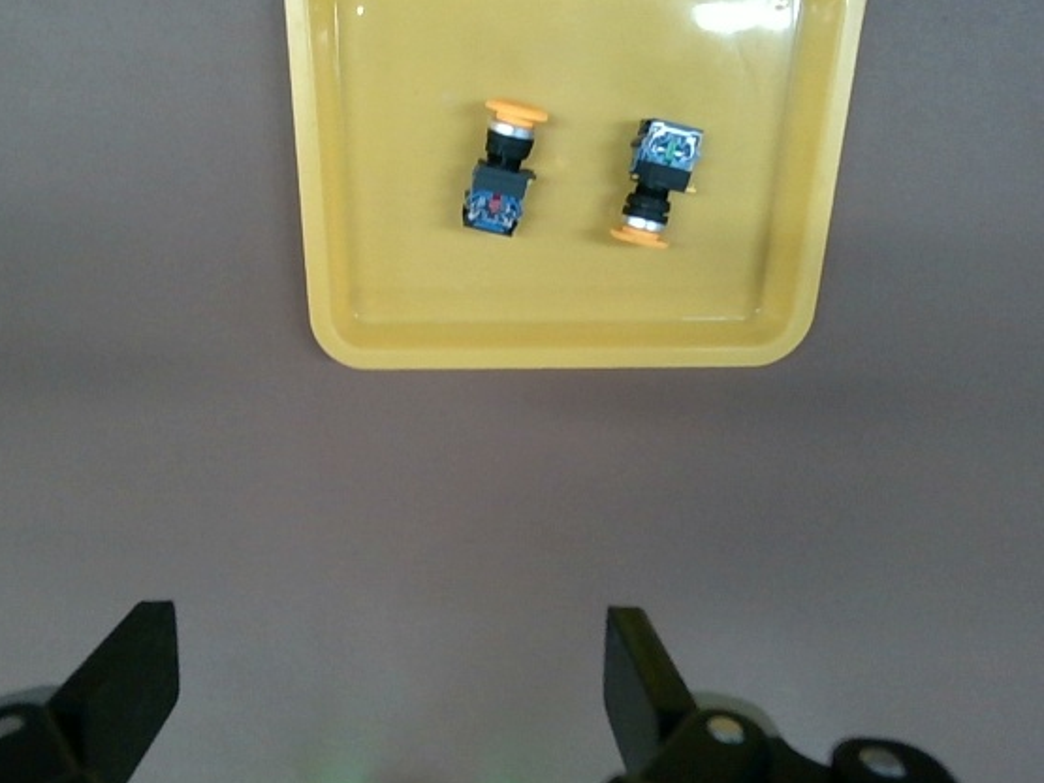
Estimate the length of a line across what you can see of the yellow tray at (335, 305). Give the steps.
Actual size ≈ 33.9 cm
Edges: (297, 147), (842, 144)
Apparent size = √((842 - 297)² + (147 - 144)²) = 545 px
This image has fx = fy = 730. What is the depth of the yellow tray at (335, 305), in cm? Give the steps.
Depth = focal length × actual size / apparent size = 730 × 33.9 / 545 = 45.4 cm
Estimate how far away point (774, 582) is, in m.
0.580
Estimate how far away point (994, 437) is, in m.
0.537
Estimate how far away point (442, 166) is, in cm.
47.7
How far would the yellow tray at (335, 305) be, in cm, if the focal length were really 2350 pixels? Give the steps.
Depth = focal length × actual size / apparent size = 2350 × 33.9 / 545 = 146.2 cm
